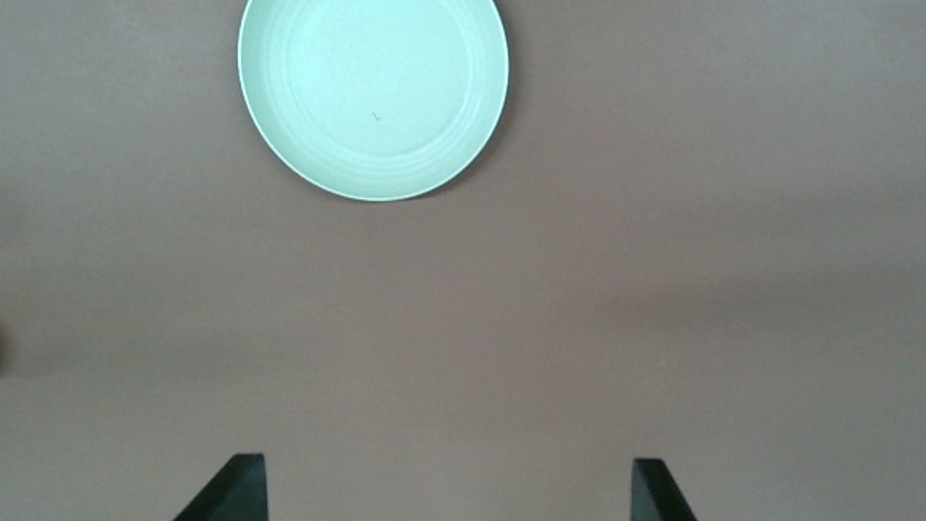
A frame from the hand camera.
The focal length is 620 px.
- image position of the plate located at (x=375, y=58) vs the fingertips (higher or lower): higher
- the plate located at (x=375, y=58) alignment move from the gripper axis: 9.0 centimetres to the left and 17.6 centimetres up
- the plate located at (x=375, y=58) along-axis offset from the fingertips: 39.7 centimetres
